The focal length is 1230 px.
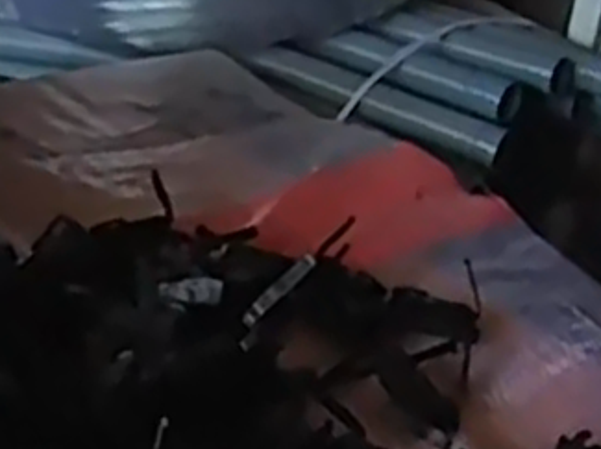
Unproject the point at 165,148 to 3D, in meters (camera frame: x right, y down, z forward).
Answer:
(-0.084, -0.048, 0.779)

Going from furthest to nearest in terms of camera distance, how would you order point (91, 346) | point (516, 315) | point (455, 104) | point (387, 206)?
1. point (455, 104)
2. point (387, 206)
3. point (516, 315)
4. point (91, 346)

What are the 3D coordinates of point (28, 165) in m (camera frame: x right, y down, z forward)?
(-0.153, -0.034, 0.705)

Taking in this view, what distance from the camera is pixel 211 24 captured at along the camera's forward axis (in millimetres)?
976

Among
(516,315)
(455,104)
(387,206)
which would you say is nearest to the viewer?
(516,315)

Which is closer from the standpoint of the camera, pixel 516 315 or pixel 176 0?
pixel 516 315

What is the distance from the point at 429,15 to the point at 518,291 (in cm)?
37.9

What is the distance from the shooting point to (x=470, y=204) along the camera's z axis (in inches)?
29.66

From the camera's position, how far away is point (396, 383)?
1.864 feet

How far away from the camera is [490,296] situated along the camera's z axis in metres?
0.655

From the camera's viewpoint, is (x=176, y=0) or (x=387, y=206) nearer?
(x=387, y=206)

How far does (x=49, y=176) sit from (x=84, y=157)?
34 mm

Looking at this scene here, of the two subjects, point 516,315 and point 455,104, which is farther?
point 455,104

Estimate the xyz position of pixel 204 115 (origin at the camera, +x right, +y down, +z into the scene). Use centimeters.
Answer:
(-6.3, -7.2, 81.3)

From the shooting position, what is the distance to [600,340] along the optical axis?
63.6 cm

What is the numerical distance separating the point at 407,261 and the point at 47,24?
0.456 metres

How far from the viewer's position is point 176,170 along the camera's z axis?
76.5 cm

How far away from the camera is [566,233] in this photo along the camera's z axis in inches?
45.90

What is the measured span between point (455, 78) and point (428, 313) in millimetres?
335

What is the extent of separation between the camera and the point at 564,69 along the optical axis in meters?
0.936

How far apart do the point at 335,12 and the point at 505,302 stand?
377 millimetres

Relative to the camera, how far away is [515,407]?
1.900 ft

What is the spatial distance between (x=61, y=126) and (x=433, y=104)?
274 mm
